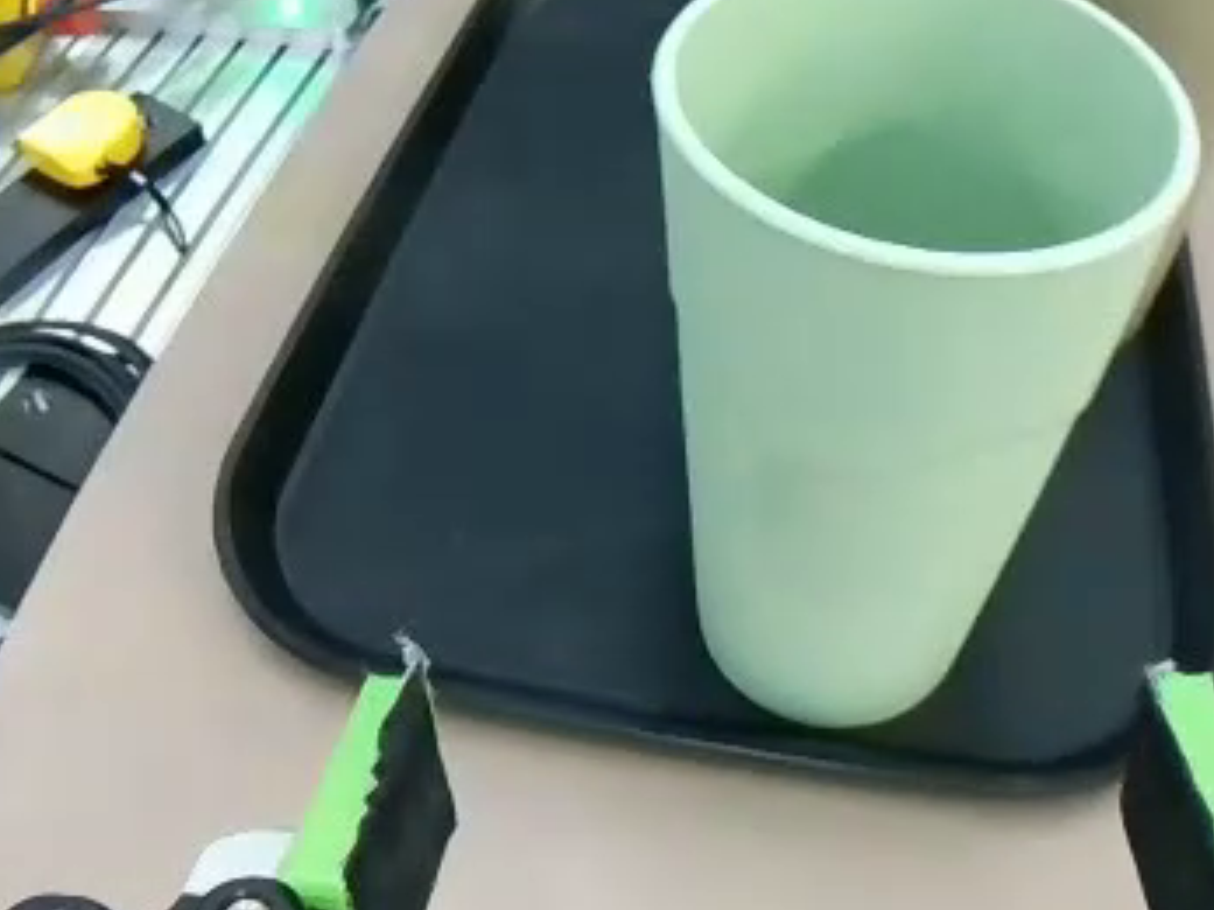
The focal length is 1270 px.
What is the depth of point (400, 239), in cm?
38.7
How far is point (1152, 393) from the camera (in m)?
0.363
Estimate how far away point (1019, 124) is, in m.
0.235
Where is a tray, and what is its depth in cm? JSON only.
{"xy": [453, 474], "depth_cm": 32.6}
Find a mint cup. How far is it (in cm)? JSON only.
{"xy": [928, 159], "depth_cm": 25.0}
